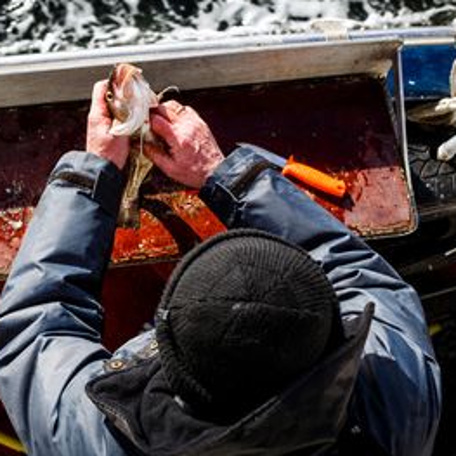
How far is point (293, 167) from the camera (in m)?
2.242
